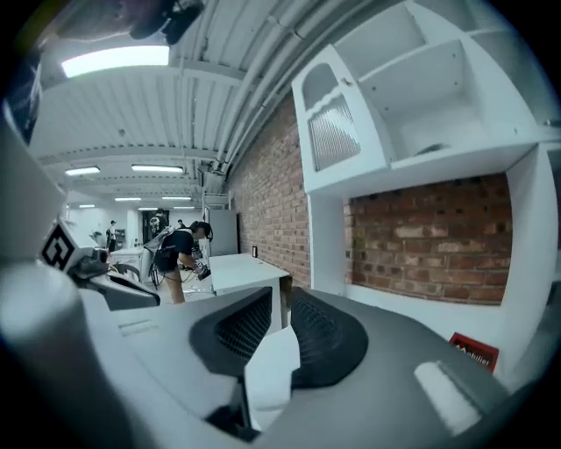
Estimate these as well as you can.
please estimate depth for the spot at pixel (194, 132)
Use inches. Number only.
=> 72.3
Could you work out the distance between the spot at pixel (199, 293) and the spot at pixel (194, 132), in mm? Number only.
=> 2869
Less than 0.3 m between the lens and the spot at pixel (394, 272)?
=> no
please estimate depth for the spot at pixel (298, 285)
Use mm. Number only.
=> 1016
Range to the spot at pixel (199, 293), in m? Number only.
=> 1.928
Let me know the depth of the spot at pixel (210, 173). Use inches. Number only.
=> 113.6
